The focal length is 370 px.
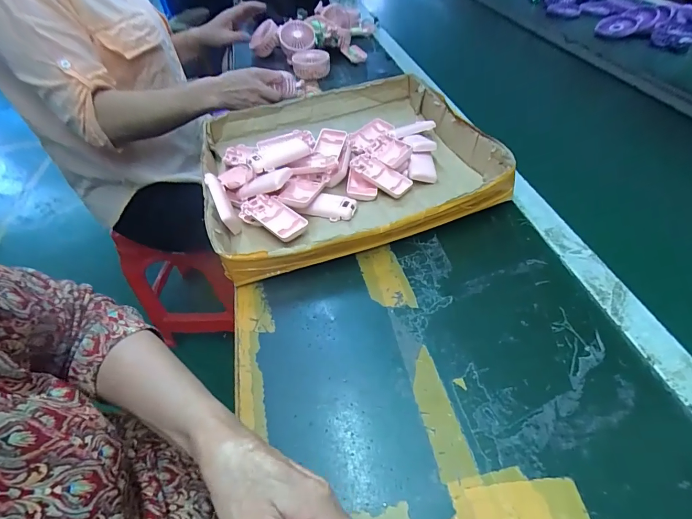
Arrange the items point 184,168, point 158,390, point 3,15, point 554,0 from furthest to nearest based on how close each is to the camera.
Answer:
point 554,0 → point 184,168 → point 3,15 → point 158,390

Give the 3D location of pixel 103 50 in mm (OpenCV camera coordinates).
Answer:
(-432, -372, 658)

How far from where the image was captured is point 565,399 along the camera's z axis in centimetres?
34.2

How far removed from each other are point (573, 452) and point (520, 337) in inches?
4.37

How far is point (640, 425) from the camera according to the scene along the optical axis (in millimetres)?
324

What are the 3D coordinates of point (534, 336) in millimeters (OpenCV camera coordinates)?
(198, 81, 388)

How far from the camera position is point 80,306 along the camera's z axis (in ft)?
1.048

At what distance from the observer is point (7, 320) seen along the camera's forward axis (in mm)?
240

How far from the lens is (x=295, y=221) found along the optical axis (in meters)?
0.500

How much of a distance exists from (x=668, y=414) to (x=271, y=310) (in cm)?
39.5

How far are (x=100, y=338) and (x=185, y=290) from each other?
1.294m

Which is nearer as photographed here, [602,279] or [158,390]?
[158,390]

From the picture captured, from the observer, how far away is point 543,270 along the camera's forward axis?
44.6cm

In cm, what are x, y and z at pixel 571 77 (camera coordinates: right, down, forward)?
(65.9, -53.1, 108.0)

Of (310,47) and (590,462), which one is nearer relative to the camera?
(590,462)

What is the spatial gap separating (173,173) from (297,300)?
57.2 centimetres

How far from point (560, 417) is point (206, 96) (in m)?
0.747

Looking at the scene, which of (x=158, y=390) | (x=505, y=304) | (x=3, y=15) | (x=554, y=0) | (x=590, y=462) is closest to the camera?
(x=158, y=390)

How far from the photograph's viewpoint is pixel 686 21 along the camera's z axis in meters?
0.917

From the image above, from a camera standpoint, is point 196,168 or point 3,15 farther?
point 196,168

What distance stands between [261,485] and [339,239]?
0.856 feet

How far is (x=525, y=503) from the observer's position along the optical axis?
0.953 ft

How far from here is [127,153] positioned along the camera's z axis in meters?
0.791
